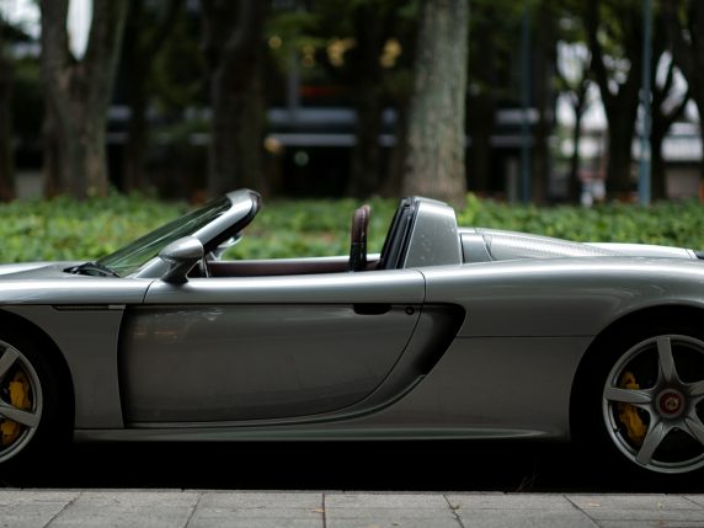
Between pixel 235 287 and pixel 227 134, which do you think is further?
pixel 227 134

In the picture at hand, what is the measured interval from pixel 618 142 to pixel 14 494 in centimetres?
3148

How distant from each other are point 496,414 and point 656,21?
92.7 ft

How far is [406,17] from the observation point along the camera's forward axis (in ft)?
105

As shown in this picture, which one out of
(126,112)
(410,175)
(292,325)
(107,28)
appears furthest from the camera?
(126,112)

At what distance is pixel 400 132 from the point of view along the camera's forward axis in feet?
105

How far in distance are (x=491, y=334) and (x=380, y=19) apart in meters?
28.6

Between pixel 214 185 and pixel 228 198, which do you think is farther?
pixel 214 185

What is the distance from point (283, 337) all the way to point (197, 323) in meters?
0.30

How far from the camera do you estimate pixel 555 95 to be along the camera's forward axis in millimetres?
51963

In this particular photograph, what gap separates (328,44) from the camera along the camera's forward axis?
120ft

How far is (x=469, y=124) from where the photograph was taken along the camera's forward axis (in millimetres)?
41312

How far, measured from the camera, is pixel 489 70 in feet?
137

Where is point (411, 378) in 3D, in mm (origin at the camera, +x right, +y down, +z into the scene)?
(205, 394, 5069)

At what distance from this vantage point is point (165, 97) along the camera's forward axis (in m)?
42.7

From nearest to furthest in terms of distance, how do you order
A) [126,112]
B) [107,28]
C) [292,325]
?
[292,325], [107,28], [126,112]

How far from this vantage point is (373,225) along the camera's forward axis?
49.0ft

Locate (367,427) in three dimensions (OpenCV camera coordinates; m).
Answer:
(0.05, 0.57, 5.07)

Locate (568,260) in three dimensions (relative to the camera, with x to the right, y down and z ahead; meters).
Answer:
(0.78, -0.01, 5.37)

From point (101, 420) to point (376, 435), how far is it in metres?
0.95

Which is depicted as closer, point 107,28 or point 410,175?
point 410,175

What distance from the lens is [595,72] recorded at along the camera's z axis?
111 feet

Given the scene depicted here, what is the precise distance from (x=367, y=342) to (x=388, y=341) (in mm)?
72
